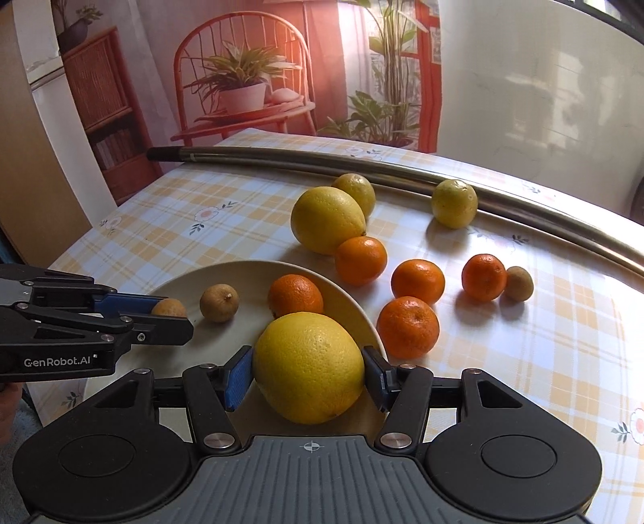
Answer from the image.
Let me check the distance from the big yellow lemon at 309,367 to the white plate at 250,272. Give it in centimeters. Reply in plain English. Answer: The estimated distance from the white plate at 250,272 to the big yellow lemon at 309,367 is 12.5 cm.
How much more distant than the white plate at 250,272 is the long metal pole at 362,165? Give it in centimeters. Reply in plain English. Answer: Seen from the camera, the long metal pole at 362,165 lies further off than the white plate at 250,272 by about 10.6 cm.
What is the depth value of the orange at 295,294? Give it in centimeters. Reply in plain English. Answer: The camera sees the orange at 295,294 at a depth of 18.8 cm.
